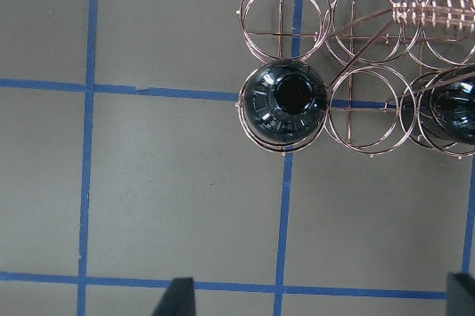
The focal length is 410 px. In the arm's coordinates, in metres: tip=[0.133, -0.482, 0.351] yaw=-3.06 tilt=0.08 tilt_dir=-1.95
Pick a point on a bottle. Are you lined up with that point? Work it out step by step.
Bottle: pixel (286, 101)
Where the gripper would land: (287, 173)
Error right in the picture ~ -0.008 m
Error up in the picture ~ 0.077 m
Picture right, in the arm's axes = (cos(yaw), sin(yaw)) = (cos(-3.06), sin(-3.06)) = (-0.997, -0.082)
Picture up, in the arm's axes = (-sin(yaw), cos(yaw)) = (0.082, -0.997)
Move = error right * picture right + error up * picture up = -0.008 * (-0.997, -0.082) + 0.077 * (0.082, -0.997) = (0.014, -0.076) m
Target = tip + move = (0.133, -0.482) + (0.014, -0.076) = (0.147, -0.558) m
Length of the move = sqrt(0.014**2 + (-0.076)**2) = 0.077 m
Lined up (within 0.02 m)? 0.077 >= 0.02, so no
